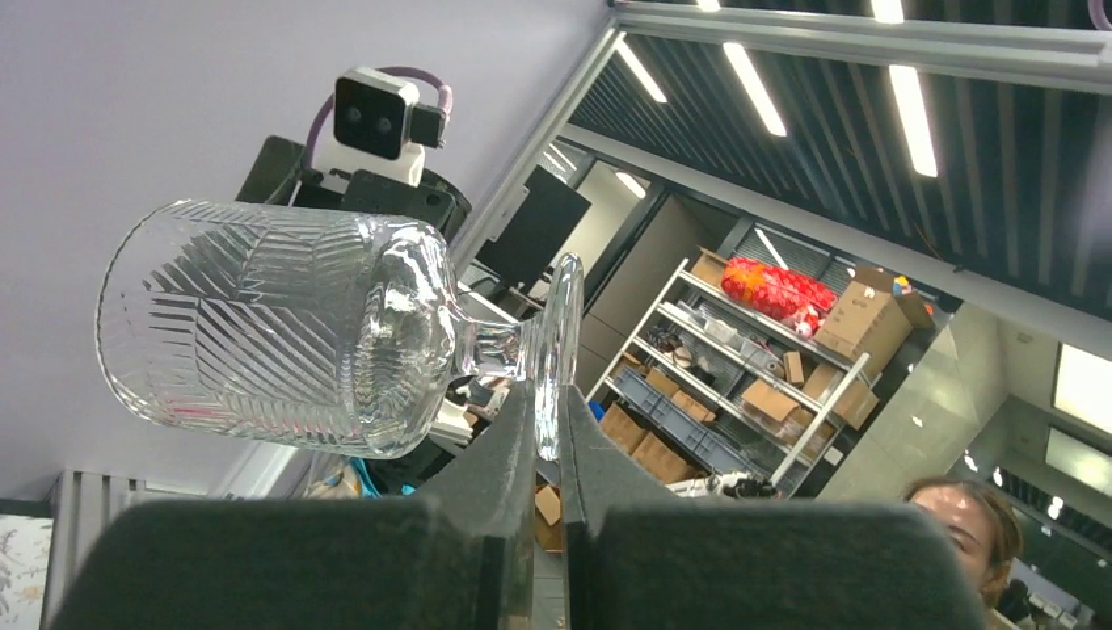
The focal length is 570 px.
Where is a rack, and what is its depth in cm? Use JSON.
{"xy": [728, 458], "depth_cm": 387.0}
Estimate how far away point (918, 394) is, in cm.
383.2
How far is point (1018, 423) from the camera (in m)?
4.44
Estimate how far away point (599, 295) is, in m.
5.41
